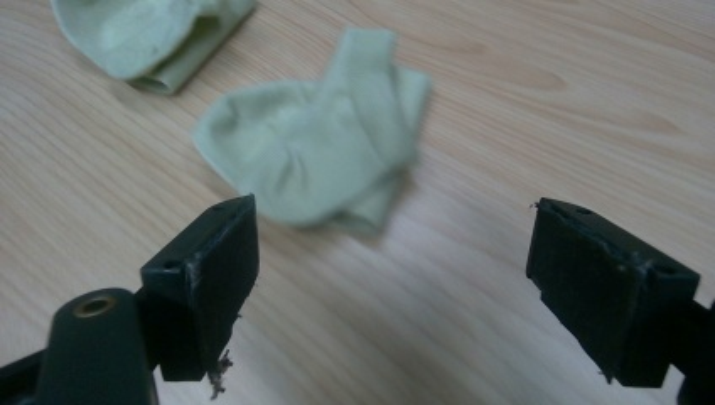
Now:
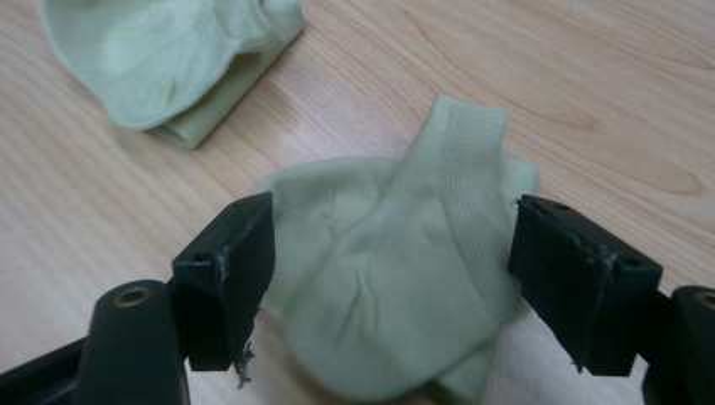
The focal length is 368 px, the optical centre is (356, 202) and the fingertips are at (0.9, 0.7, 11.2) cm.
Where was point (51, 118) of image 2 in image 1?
[64, 86]
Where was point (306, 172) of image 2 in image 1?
[254, 94]
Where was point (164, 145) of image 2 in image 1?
[151, 95]
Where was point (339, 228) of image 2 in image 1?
[280, 130]
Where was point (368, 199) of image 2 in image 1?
[300, 107]
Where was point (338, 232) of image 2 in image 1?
[279, 132]
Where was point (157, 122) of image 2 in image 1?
[143, 71]
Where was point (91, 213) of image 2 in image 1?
[97, 144]
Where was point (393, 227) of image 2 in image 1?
[316, 119]
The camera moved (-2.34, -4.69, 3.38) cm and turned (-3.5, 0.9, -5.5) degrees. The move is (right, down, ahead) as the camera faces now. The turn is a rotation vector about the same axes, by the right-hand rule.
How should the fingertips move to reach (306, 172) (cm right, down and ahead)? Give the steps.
In image 1: (254, 94)
Lens distortion: small
With the camera's turn undone = (254, 94) rotated by (3.5, -0.9, 5.5) degrees = (258, 59)
Parallax in y = 59 - 172 = -113 px
Pixels from centre = 59 - 202 = -143 px
Depth = (focal length * move down - pixels from centre * move ahead) / parallax = (368 * (-4.69) - (-143) * 3.38) / (-113) = (-1725.92 - (-483.34)) / (-113) = -1242.58 / (-113) = 11.0 cm
Right of the camera = (x - centre x) * depth / focal length = (306 - 356) * 11.0 / 368 = -1.5 cm
Down from the camera = (y - centre y) * depth / focal length = (172 - 202) * 11.0 / 368 = -0.9 cm
Offset = (right, down, depth) - fingertips = (-1.5, -0.9, 11.0) - (0.9, 0.7, 11.2) = (-2.4, -1.6, -0.2) cm
If I closed now, would that point be between the fingertips? maybe
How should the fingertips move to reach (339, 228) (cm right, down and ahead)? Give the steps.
In image 1: (280, 130)
Lens distortion: small
With the camera's turn undone = (280, 130) rotated by (3.5, -0.9, 5.5) degrees = (281, 99)
Parallax in y = 99 - 228 = -129 px
Pixels from centre = 99 - 202 = -103 px
Depth = (focal length * move down - pixels from centre * move ahead) / parallax = (368 * (-4.69) - (-103) * 3.38) / (-129) = (-1725.92 - (-348.14)) / (-129) = -1377.78 / (-129) = 10.7 cm
Right of the camera = (x - centre x) * depth / focal length = (339 - 356) * 10.7 / 368 = -0.5 cm
Down from the camera = (y - centre y) * depth / focal length = (228 - 202) * 10.7 / 368 = 0.8 cm
Offset = (right, down, depth) - fingertips = (-0.5, 0.8, 10.7) - (0.9, 0.7, 11.2) = (-1.4, 0.1, -0.5) cm
If I closed now, would that point be between the fingertips? yes
